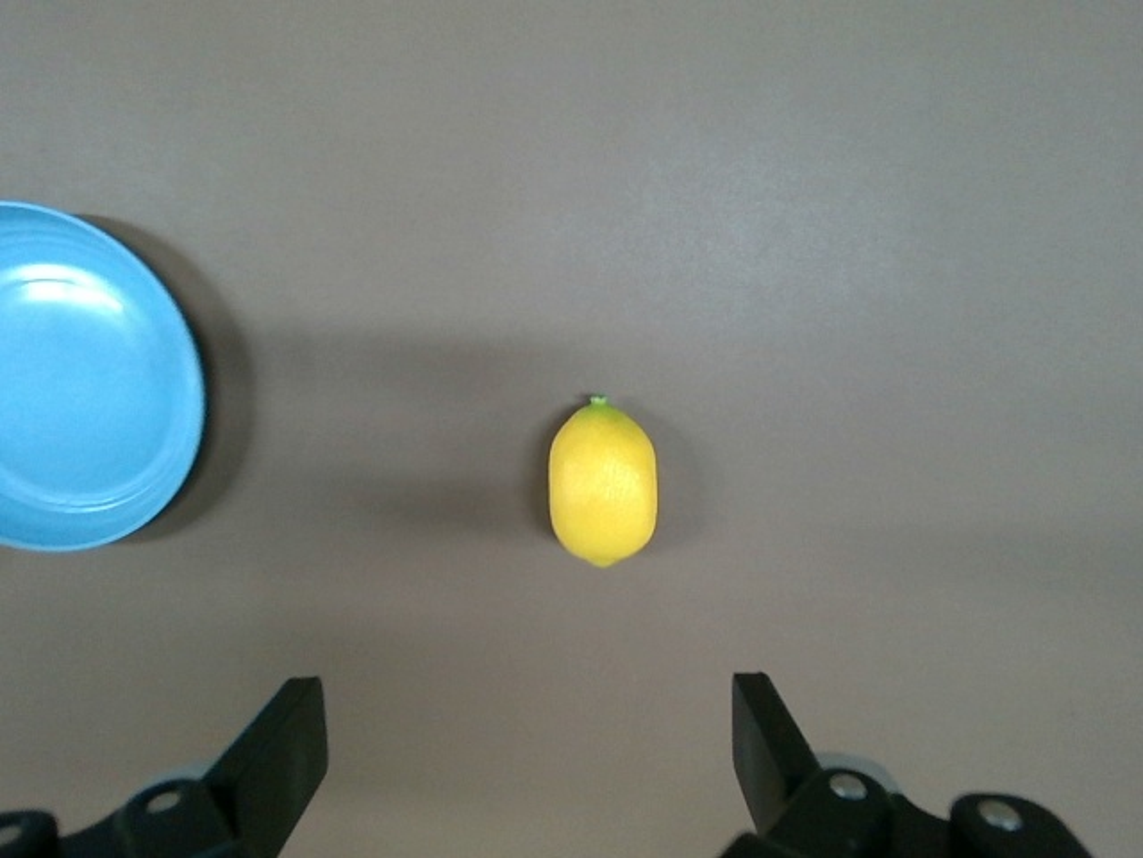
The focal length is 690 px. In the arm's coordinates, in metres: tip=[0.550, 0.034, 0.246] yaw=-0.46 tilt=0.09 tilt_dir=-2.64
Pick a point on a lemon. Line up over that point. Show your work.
Lemon: at (600, 463)
Spot straight below the gripper: (570, 475)
Gap right in the picture ~ 0.015 m
Gap up in the picture ~ 0.008 m
Picture right, in the arm's axes = (cos(yaw), sin(yaw)) = (cos(-0.46), sin(-0.46)) = (0.896, -0.444)
Picture up, in the arm's axes = (-sin(yaw), cos(yaw)) = (0.444, 0.896)
Move = gap right * picture right + gap up * picture up = 0.015 * (0.896, -0.444) + 0.008 * (0.444, 0.896) = (0.017, 0.001) m
Goal = tip + move = (0.550, 0.034) + (0.017, 0.001) = (0.567, 0.035) m
Length of the move = sqrt(0.017**2 + 0.001**2) = 0.017 m
Lined up before the move (within 0.02 m)? 0.017 < 0.02, so yes
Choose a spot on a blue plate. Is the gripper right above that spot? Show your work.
Blue plate: at (100, 370)
Spot straight below the gripper: (570, 475)
Gap right in the picture ~ -0.279 m
Gap up in the picture ~ 0.052 m
Picture right, in the arm's axes = (cos(yaw), sin(yaw)) = (cos(-0.46), sin(-0.46)) = (0.896, -0.444)
Picture up, in the arm's axes = (-sin(yaw), cos(yaw)) = (0.444, 0.896)
Move = gap right * picture right + gap up * picture up = -0.279 * (0.896, -0.444) + 0.052 * (0.444, 0.896) = (-0.227, 0.170) m
Goal = tip + move = (0.550, 0.034) + (-0.227, 0.170) = (0.323, 0.204) m
Length of the move = sqrt((-0.227)**2 + 0.170**2) = 0.284 m
Lined up (within 0.02 m)? 0.284 >= 0.02, so no
